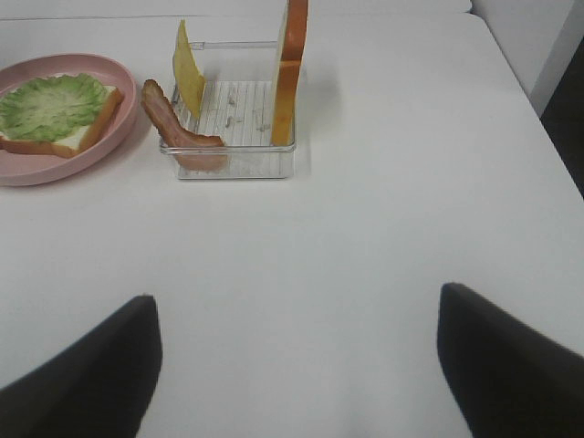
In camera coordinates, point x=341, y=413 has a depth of 12.8 in.
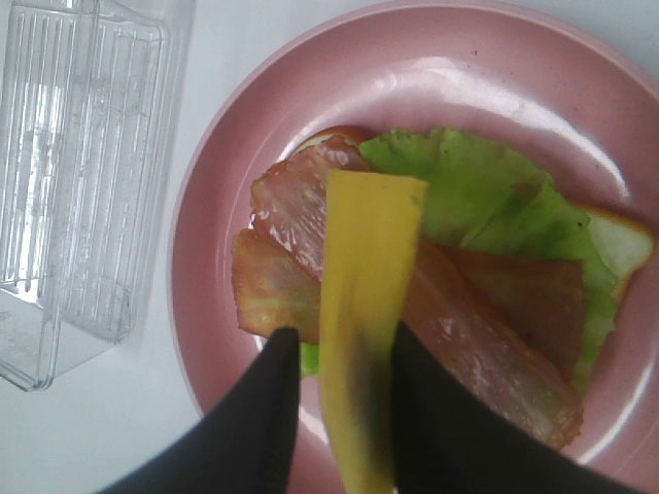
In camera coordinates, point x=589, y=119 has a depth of 6.8 in.
